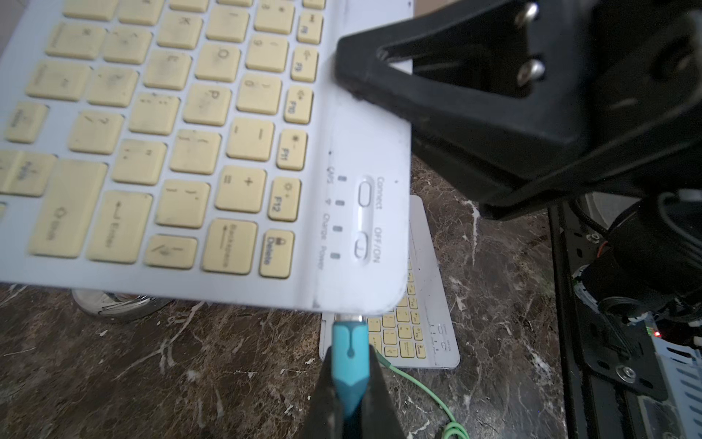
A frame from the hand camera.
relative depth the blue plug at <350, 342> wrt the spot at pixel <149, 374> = -18 cm
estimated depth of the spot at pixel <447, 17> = 9 cm
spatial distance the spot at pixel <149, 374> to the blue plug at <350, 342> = 29 cm
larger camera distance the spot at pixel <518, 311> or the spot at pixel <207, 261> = the spot at pixel <518, 311>
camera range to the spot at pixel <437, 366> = 25 cm
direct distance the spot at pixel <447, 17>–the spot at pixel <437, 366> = 27 cm
